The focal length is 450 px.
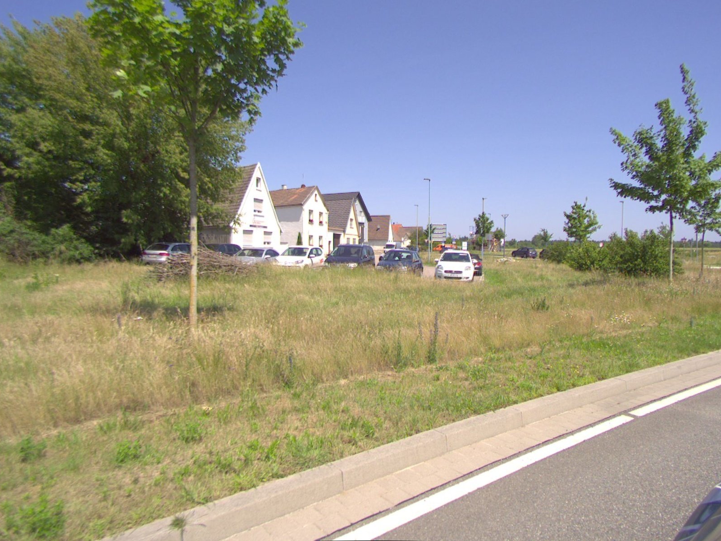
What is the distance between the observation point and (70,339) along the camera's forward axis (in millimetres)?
5309

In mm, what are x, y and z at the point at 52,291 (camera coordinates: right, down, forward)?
(-8086, 542, 11973)

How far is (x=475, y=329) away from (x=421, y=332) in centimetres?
103

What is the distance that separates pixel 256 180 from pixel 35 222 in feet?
58.7

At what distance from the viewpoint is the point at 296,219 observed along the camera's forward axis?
158 feet

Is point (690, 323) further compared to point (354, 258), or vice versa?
point (354, 258)

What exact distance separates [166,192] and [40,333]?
59.3 ft

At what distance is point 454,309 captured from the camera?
933cm

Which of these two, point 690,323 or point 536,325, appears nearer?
point 536,325

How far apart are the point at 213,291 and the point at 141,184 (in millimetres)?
14896

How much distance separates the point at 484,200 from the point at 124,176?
4599cm

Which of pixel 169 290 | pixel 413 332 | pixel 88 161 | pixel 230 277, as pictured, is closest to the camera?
pixel 413 332

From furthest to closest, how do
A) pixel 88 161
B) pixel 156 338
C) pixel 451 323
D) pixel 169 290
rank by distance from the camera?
1. pixel 88 161
2. pixel 169 290
3. pixel 451 323
4. pixel 156 338

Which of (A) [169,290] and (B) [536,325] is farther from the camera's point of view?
(A) [169,290]

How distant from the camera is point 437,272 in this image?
19427mm

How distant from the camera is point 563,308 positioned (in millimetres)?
10070

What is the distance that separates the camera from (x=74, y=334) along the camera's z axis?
5.53m

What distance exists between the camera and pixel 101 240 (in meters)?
23.0

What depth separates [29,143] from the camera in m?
21.7

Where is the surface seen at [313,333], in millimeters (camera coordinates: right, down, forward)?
(-706, 907, 6757)

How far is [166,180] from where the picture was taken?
22305mm

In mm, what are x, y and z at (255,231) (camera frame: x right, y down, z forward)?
(-8823, -3211, 38003)

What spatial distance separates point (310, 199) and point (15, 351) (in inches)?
1791
